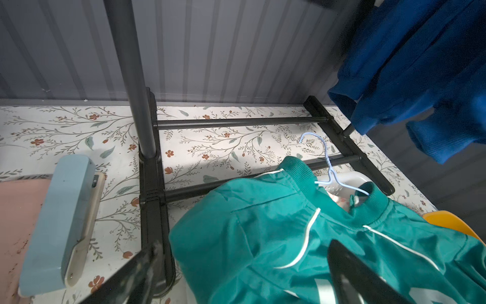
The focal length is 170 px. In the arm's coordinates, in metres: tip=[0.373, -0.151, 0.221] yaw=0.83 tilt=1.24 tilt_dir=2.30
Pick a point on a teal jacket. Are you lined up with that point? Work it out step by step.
Teal jacket: pixel (265, 217)
Where the gripper would land if lowered straight down: (200, 294)
Offset right in the image ≈ 0.042 m
Offset up in the image ≈ 0.046 m
Image right, in the arm's axes = (cos(yaw), sin(yaw)) = (cos(0.83), sin(0.83)) = (0.675, 0.738)
Image up, in the arm's axes = (-sin(yaw), cos(yaw)) = (-0.738, 0.675)
Move = offset right × image right + offset up × image up = 0.042 × (0.675, 0.738) + 0.046 × (-0.738, 0.675) = (-0.006, 0.062) m
Target = tip + move = (0.373, -0.151) + (-0.006, 0.062) = (0.367, -0.089) m
Length of the move = √((-0.006)² + 0.062²) = 0.062 m
Lined up (within 0.02 m)? 0.062 ≥ 0.02, so no
